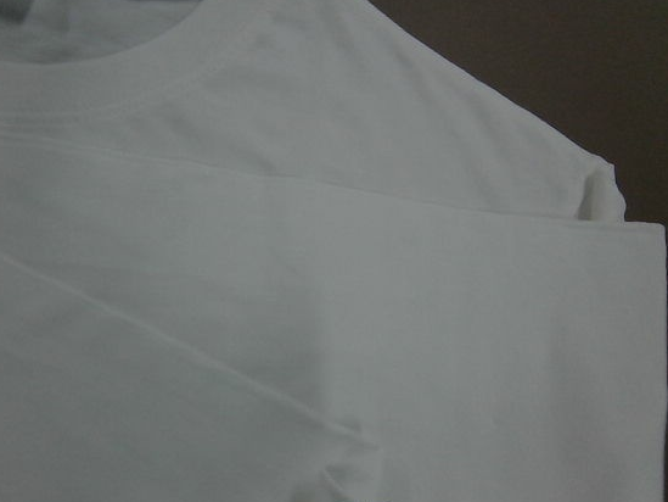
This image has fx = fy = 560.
| the spot at pixel (239, 218) z distance from camera | 206 millimetres |
| the spot at pixel (151, 339) z distance from camera | 182 millimetres |
| the spot at pixel (150, 301) z distance from camera | 186 millimetres |
| the spot at pixel (110, 356) z distance from camera | 176 millimetres |
| the spot at pixel (408, 456) z distance from camera | 200 millimetres |
| the spot at pixel (94, 329) z distance from camera | 177 millimetres |
| the spot at pixel (658, 105) z distance from camera | 310 millimetres |
| true distance the spot at pixel (658, 105) to the spot at pixel (110, 356) | 304 millimetres |
